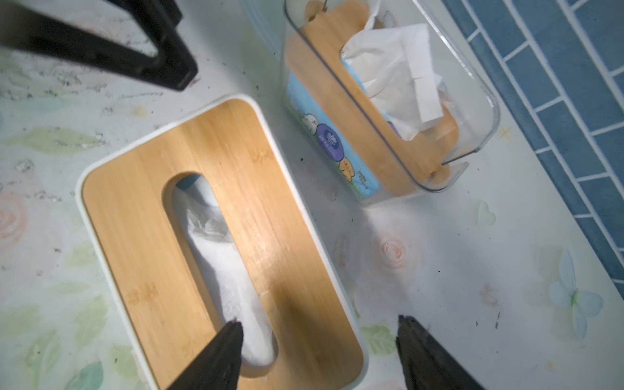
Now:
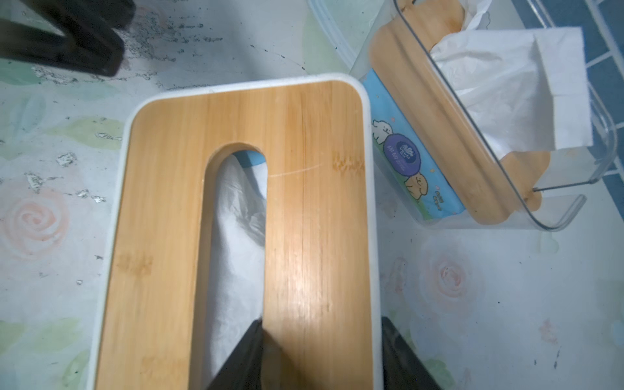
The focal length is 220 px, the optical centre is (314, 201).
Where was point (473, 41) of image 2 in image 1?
[365, 40]
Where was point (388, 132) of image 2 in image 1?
[315, 123]
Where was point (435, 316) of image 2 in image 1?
[378, 286]
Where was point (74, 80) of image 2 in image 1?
[29, 96]
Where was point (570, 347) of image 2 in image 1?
[510, 308]
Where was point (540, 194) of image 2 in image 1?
[448, 167]
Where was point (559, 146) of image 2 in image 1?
[424, 119]
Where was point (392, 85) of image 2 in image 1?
[305, 81]
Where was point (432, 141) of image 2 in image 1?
[344, 127]
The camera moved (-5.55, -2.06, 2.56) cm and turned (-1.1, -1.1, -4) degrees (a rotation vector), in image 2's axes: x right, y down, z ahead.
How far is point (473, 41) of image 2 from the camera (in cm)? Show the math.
Same point in image 1: (365, 40)
Lens distortion: small, but non-square pixels can throw off triangulation
Estimated depth ≈ 15.0 cm
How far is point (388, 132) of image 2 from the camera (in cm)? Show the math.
Same point in image 1: (315, 123)
Lens distortion: small
Corrected for the turn = (315, 123) rotated by (1.1, 1.1, 4) degrees = (325, 119)
Shift in x = 325 - 388 = -63 px
Pixels from centre = 325 - 314 = 11 px
Depth = (focal length · move right - pixels from centre · move ahead) / shift = (220 · (-5.55) - 11 · 2.56) / (-63) = (-1221 - 28.16) / (-63) = -1249.16 / (-63) = 19.8 cm
